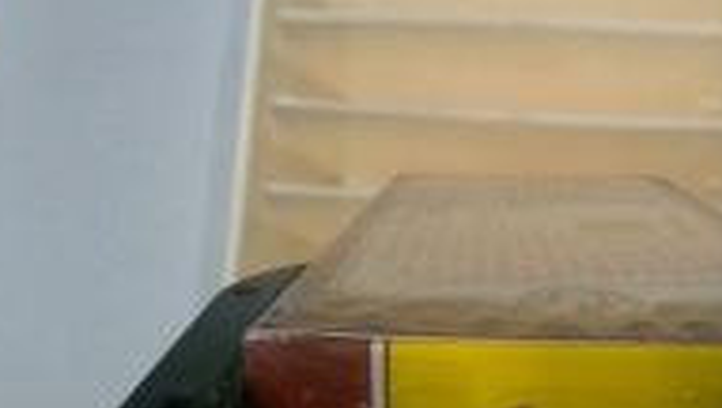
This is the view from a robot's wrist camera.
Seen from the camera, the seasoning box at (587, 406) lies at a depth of 7 cm.
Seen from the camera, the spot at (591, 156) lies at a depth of 21 cm.
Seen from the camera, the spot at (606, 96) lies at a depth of 21 cm.
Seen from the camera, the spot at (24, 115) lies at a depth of 29 cm.
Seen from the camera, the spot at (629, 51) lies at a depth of 21 cm.
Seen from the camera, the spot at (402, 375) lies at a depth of 7 cm.
